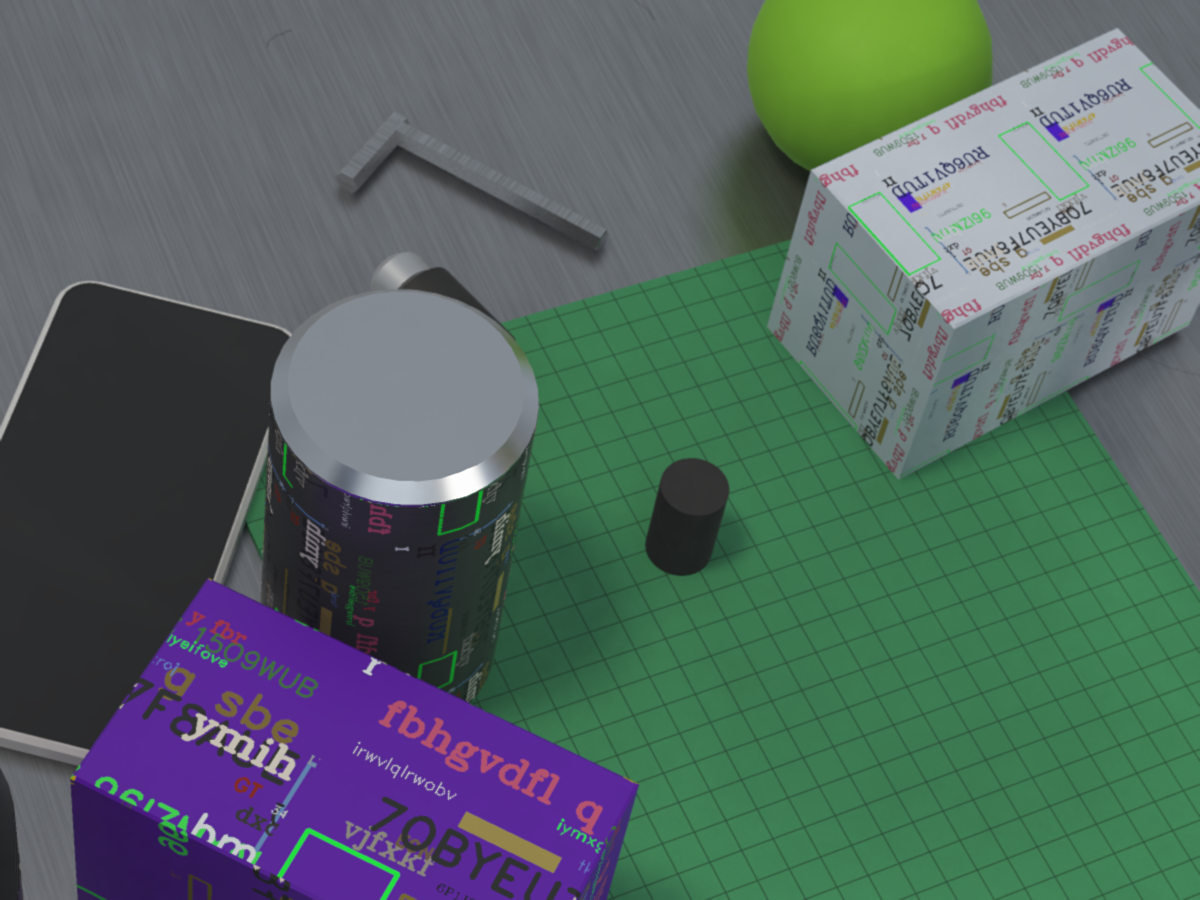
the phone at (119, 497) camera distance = 78.8cm
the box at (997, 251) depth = 79.0cm
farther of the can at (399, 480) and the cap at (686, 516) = The cap
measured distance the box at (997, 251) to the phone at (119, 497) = 26.0cm
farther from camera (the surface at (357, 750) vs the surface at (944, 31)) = The surface at (944, 31)
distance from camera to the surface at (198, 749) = 66.4cm
